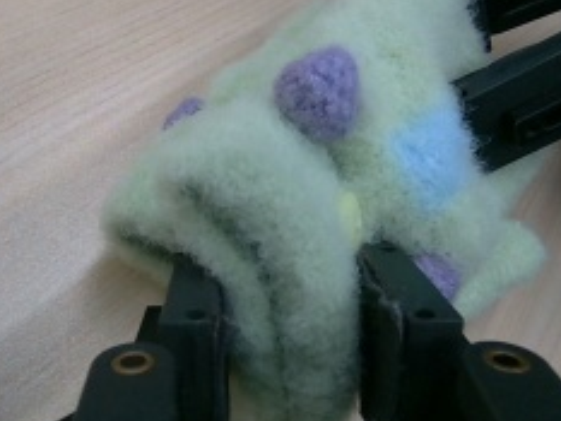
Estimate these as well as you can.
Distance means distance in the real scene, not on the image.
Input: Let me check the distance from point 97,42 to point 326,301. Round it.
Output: 10 cm.
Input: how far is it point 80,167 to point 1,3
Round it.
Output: 5 cm.
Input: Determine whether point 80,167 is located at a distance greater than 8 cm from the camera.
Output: Yes.
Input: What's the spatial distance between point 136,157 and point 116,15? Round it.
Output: 5 cm.
